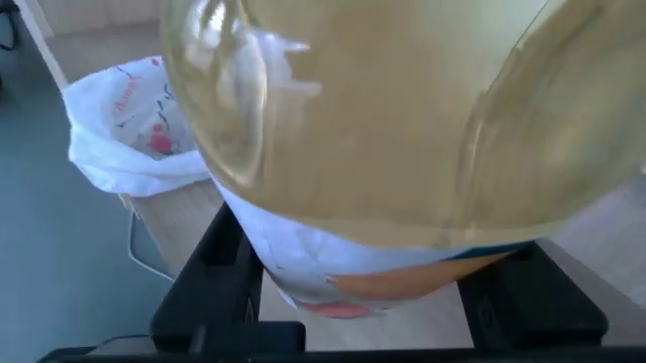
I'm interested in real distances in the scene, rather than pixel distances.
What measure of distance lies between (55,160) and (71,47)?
953 mm

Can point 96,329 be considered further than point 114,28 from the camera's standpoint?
Yes

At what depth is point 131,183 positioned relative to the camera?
1.506 feet

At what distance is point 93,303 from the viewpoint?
1047 mm

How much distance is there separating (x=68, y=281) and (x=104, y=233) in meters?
0.198

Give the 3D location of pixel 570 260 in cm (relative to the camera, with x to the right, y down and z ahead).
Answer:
(36.7, 12.1, 48.0)

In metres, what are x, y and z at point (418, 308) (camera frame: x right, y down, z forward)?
(0.125, 0.166, 0.423)

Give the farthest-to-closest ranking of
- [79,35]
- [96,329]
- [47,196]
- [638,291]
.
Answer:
[47,196] > [96,329] > [79,35] > [638,291]

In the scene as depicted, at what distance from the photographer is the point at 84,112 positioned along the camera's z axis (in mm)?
438

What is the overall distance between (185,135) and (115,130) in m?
0.103

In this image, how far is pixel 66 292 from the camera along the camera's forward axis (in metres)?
1.058

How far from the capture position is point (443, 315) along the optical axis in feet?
1.381

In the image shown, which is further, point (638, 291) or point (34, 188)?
point (34, 188)

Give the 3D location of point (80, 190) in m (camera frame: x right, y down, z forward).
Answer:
(-0.993, 0.045, 1.343)

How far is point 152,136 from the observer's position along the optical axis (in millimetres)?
552

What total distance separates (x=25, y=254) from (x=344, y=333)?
128.3 cm

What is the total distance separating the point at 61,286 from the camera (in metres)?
1.071

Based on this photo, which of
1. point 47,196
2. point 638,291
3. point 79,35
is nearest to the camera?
point 638,291

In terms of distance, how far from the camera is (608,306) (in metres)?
0.463

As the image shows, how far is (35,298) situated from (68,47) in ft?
2.682

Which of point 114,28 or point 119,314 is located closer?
point 114,28

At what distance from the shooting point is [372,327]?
397mm

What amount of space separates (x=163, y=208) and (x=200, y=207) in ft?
0.167
